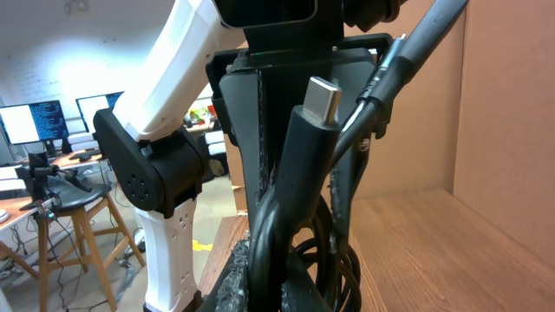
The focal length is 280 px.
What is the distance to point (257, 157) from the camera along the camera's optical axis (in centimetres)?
12.4

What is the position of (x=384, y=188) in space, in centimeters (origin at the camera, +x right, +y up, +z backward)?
(40.3, -12.5, -103.7)

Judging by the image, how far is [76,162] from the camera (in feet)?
6.77

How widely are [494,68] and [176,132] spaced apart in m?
0.77

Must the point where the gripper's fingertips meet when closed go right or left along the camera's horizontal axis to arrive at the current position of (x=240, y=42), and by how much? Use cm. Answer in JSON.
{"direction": "left", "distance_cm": 3.2}

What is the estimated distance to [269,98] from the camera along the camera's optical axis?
15.1 cm

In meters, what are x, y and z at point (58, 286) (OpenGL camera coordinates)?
(-1.417, -0.862, -1.823)

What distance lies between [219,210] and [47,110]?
1.84m

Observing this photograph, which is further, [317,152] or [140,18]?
[140,18]

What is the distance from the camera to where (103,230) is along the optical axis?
6.962 feet

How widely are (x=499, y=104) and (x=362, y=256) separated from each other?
1.677ft

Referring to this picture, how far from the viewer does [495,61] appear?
0.68 m

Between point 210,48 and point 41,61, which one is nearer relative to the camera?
point 210,48

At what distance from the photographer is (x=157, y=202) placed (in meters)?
0.32

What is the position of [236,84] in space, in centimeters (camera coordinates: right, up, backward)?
(-1.9, 3.5, -14.1)

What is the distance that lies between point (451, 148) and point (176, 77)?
968 mm

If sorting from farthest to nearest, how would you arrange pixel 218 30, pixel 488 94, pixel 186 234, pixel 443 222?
pixel 443 222
pixel 488 94
pixel 186 234
pixel 218 30

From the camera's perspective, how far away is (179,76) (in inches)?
10.55

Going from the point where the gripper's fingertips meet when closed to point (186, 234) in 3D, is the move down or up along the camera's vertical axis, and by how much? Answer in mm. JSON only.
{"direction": "down", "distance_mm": 76}

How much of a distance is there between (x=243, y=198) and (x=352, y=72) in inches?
36.32

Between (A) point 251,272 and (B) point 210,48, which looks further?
(B) point 210,48

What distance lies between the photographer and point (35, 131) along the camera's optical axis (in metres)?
2.58

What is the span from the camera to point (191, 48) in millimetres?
249

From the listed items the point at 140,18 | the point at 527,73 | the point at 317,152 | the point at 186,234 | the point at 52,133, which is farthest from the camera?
the point at 140,18

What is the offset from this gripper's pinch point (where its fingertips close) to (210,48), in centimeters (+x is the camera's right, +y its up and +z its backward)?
(-5.7, 12.8, -15.0)

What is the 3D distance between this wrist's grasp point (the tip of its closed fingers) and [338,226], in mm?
29

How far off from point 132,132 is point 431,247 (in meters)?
0.77
